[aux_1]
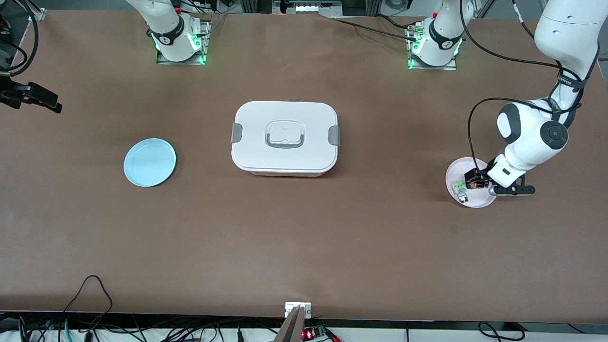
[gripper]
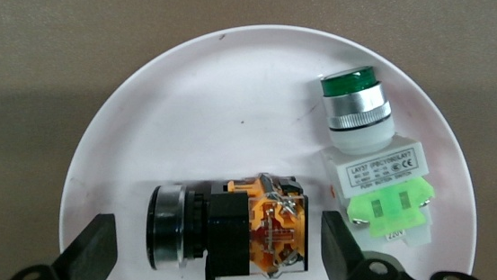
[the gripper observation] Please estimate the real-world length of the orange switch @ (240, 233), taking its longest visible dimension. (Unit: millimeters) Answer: 66 millimeters.
